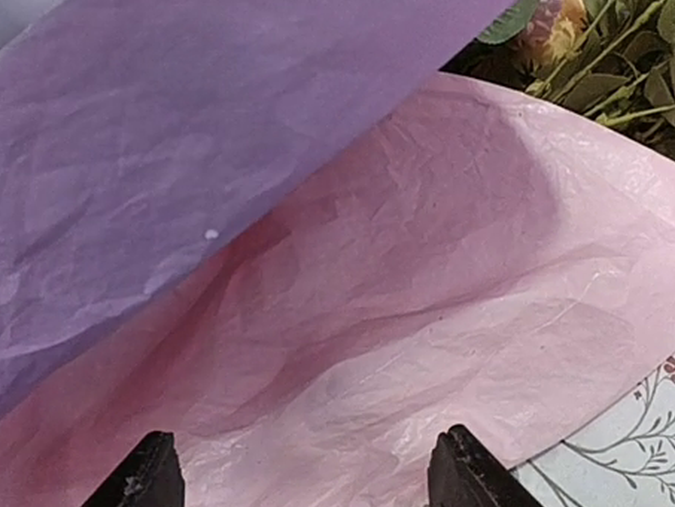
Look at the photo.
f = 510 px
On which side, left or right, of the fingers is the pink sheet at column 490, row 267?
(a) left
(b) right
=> b
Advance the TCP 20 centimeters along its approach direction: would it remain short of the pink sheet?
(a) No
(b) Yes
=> a
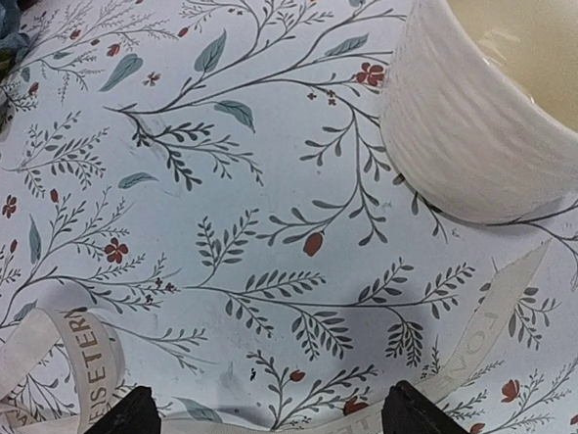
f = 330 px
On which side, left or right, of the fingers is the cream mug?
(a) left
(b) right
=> b
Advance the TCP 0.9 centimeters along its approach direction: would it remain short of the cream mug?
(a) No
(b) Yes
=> b
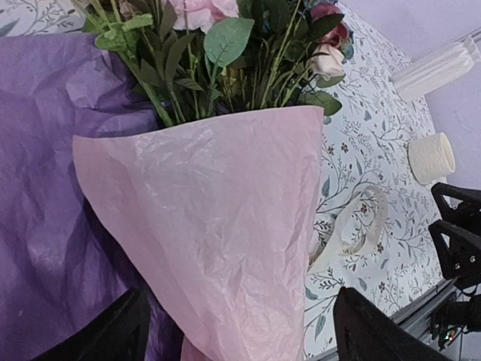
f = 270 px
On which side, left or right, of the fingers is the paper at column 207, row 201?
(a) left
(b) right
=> a
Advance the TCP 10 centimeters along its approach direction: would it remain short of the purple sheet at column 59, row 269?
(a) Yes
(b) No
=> b
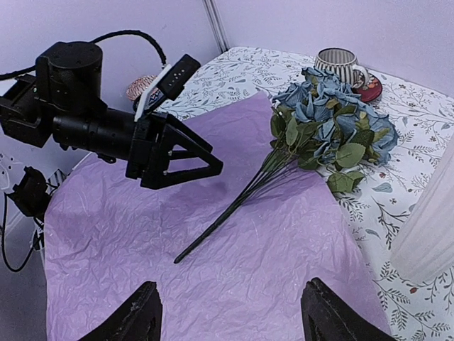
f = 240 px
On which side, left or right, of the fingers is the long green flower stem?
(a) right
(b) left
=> a
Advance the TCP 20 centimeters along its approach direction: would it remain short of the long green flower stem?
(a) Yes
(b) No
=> a
